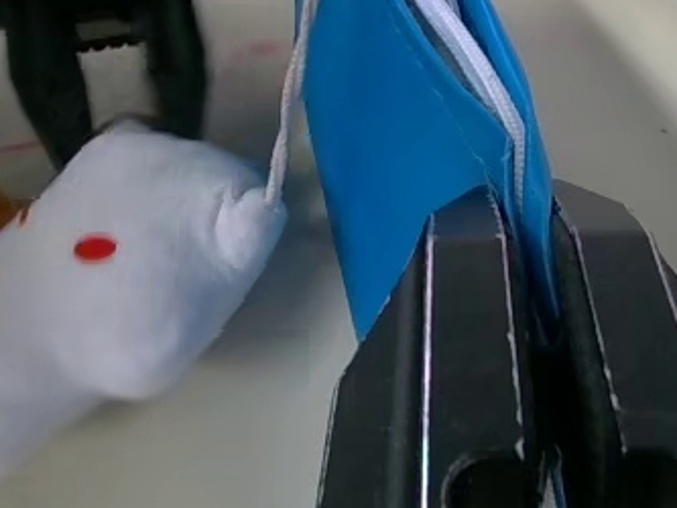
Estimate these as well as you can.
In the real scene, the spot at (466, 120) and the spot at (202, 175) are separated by 9 centimetres, point to point.
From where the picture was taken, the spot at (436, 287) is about 7 centimetres away.
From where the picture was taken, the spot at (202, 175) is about 17 centimetres away.
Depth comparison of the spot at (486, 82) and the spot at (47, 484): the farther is the spot at (47, 484).
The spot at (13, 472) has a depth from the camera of 17 centimetres.
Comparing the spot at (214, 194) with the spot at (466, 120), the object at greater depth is the spot at (214, 194).
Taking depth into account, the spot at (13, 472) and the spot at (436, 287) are 13 centimetres apart.
